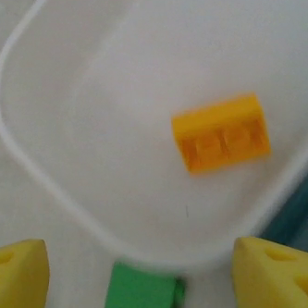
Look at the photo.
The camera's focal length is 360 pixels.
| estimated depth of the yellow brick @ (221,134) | 7.8 in. |
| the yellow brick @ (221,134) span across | 1.9 in. |
